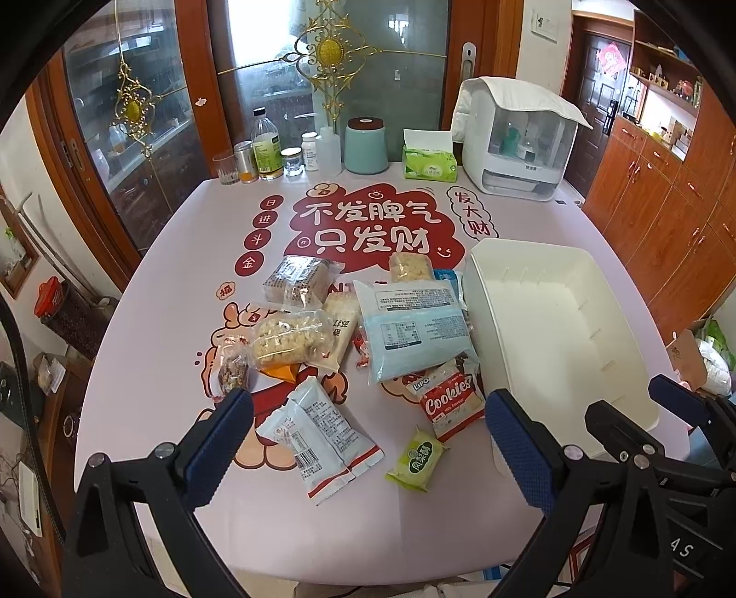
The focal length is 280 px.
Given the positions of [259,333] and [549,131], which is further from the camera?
[549,131]

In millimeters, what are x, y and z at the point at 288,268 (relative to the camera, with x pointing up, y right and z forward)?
(63, -113, 397)

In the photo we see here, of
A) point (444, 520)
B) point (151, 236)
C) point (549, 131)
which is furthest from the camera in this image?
point (151, 236)

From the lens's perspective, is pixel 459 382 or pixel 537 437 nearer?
pixel 537 437

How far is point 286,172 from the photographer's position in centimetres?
67.1

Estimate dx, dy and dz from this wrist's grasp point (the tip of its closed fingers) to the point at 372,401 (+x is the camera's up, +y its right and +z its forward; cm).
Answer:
(-7.3, 0.8, 19.9)

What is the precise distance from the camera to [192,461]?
0.063 meters

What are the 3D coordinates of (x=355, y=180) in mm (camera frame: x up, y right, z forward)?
(323, -26, 642)

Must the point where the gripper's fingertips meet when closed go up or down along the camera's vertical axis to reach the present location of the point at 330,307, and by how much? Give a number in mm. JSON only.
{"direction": "up", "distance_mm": 41}

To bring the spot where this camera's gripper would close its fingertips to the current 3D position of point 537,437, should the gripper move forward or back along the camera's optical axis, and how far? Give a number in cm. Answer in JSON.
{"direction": "back", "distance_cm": 5.8}

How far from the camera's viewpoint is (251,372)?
0.349 m

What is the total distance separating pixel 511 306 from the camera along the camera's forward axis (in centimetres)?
40.7

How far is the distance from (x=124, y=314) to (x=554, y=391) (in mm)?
754

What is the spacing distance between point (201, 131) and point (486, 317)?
84.0cm

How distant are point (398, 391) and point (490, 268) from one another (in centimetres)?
24.1

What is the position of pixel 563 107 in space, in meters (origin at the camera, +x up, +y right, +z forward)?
(0.470, 0.452, 0.397)

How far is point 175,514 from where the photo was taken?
1.65 inches

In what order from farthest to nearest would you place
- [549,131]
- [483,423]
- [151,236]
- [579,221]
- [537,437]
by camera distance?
[151,236] → [579,221] → [549,131] → [483,423] → [537,437]

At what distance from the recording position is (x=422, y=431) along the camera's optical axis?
0.292 meters

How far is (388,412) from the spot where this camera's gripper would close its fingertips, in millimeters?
210

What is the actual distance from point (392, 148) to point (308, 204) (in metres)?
0.334

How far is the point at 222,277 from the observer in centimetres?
45.3

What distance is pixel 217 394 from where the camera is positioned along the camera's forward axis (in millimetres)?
326

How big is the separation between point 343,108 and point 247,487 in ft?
2.704

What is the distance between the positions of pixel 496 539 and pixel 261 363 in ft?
1.146

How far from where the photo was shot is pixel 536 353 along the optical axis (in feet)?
1.172

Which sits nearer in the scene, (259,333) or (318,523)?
(318,523)
